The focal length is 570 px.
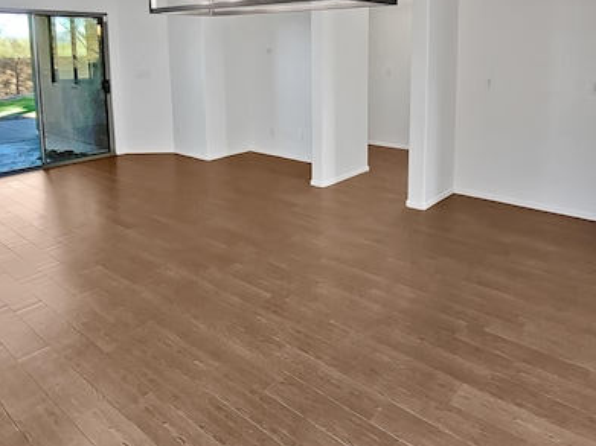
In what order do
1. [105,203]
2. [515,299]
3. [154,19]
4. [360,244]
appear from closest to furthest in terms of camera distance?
[515,299] < [360,244] < [105,203] < [154,19]

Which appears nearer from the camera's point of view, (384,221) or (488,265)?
(488,265)

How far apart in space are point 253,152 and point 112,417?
6086 millimetres

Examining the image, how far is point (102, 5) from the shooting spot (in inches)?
299

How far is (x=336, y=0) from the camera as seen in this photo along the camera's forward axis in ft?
7.59

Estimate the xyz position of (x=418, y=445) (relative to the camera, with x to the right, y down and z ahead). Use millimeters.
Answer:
(494, 910, 2371)

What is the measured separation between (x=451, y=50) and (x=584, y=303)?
9.85ft

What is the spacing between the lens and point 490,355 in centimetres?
302

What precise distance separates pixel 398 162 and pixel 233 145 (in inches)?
93.5

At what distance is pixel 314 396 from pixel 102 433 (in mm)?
940

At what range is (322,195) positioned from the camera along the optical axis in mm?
6085

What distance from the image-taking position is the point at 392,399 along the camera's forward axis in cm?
266

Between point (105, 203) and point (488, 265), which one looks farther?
point (105, 203)

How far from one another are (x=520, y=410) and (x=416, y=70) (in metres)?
3.49

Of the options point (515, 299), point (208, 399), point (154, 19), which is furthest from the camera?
point (154, 19)

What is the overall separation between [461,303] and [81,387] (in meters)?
2.24

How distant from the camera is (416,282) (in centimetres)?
393

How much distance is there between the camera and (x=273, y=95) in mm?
7993

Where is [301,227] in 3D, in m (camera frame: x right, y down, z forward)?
(0.03, 0.04, 5.08)

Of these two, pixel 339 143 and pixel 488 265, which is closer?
pixel 488 265

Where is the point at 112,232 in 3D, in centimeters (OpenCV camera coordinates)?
(-162, 8, 500)

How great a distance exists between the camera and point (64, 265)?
4267mm

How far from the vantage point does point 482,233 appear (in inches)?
192
